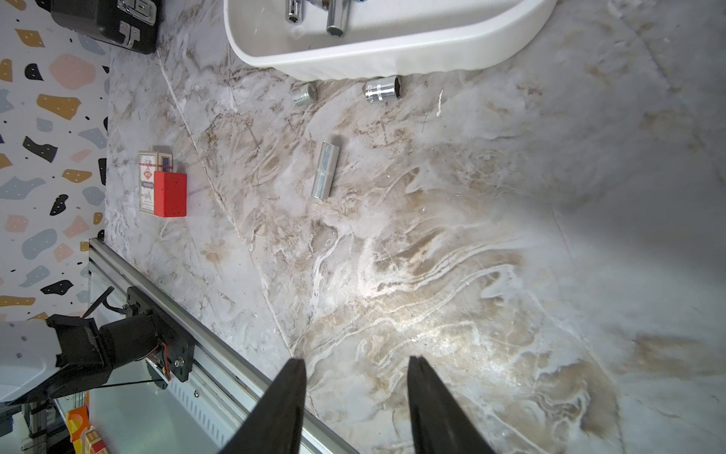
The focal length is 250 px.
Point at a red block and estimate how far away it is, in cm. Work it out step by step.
Pixel: (170, 183)
Edge pixels: (170, 172), (170, 216)
Apparent span = 216 - 172 = 44 px
Actual span ~ 5.8 cm
Distance from the camera = focal length * actual span / apparent span = 250 * 5.8 / 44 = 33.0 cm
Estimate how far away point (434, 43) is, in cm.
13.5
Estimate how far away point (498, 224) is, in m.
0.18
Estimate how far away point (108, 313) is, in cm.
52.0
